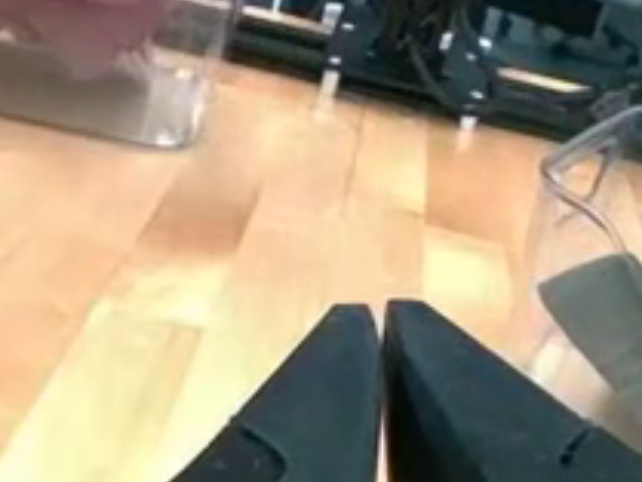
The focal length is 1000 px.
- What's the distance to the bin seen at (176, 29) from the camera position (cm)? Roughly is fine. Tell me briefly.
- 57 cm or so.
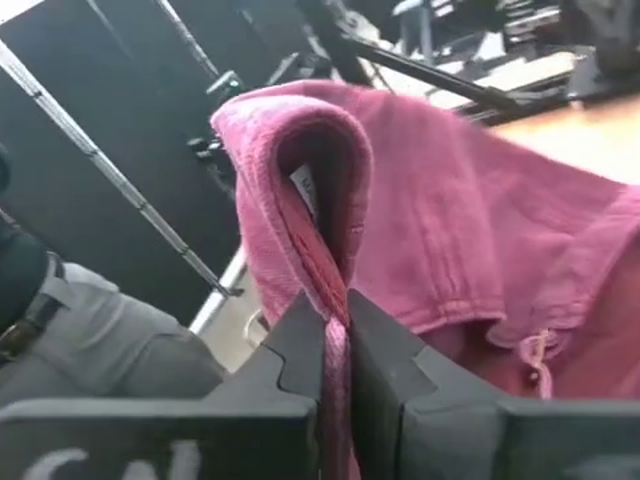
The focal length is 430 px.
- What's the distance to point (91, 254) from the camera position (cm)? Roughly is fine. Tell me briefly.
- 200 cm or so.
